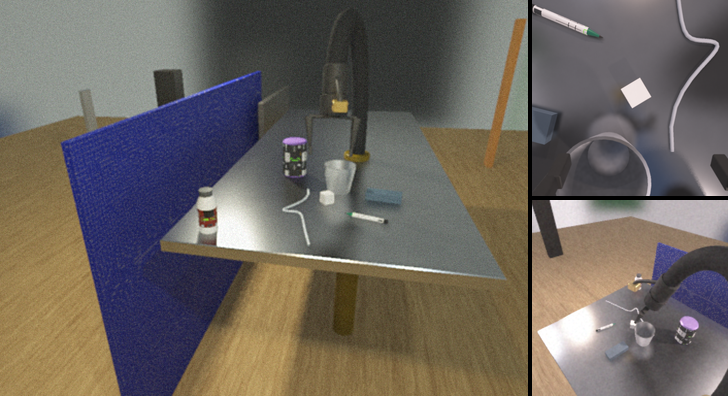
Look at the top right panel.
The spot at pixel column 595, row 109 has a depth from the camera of 0.23 meters.
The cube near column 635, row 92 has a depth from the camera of 0.21 meters.
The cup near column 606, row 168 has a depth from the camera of 0.23 meters.
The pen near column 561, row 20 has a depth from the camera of 0.22 meters.
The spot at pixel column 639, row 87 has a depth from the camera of 0.21 meters.
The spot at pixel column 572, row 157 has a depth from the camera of 0.18 meters.
